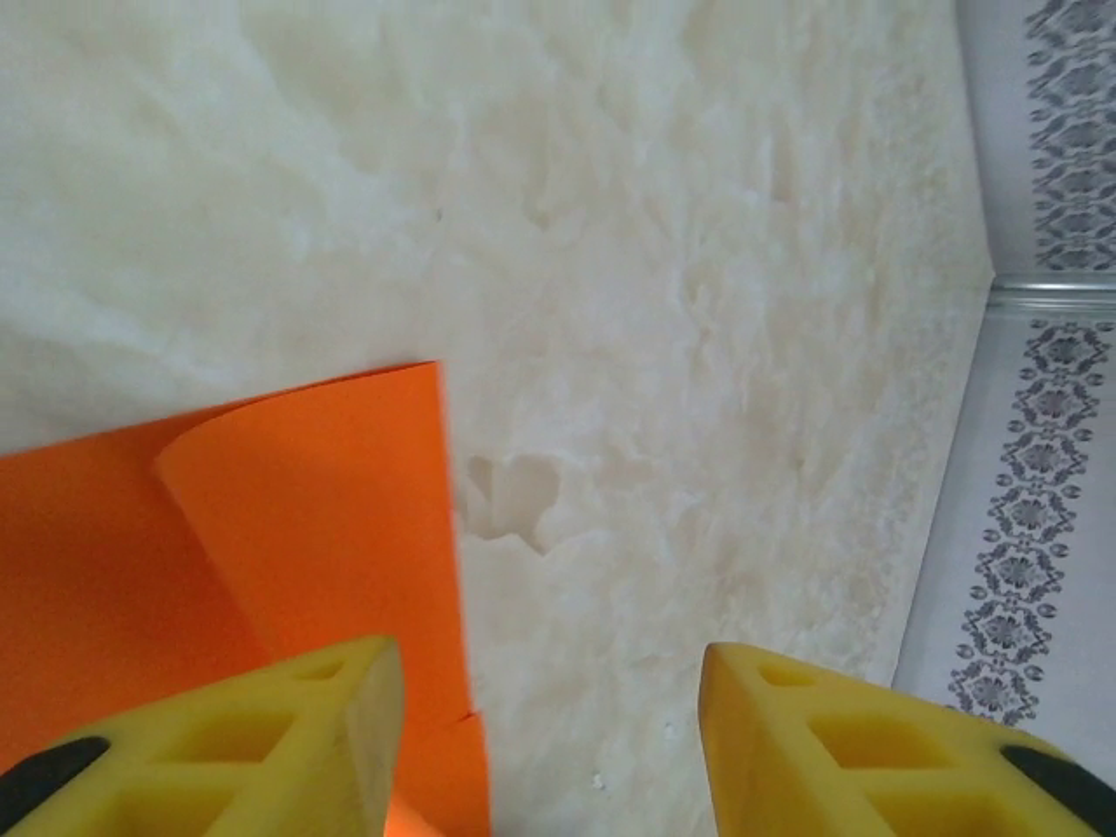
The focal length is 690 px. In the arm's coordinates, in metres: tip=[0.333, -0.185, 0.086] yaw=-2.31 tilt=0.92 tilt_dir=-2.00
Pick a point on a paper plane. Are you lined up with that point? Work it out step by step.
Paper plane: pixel (262, 523)
Going straight down, the gripper lands at: (271, 545)
Offset right in the picture ≈ -0.002 m
Offset up in the picture ≈ 0.005 m
Picture right, in the arm's axes = (cos(yaw), sin(yaw)) = (cos(-2.31), sin(-2.31)) = (-0.674, -0.739)
Picture up, in the arm's axes = (-sin(yaw), cos(yaw)) = (0.739, -0.674)
Move = offset right × picture right + offset up × picture up = -0.002 × (-0.674, -0.739) + 0.005 × (0.739, -0.674) = (0.005, -0.002) m
Target = tip + move = (0.333, -0.185) + (0.005, -0.002) = (0.338, -0.187) m
Length of the move = √(0.005² + (-0.002)²) = 0.005 m
Lined up (within 0.02 m)? 0.005 < 0.02, so yes
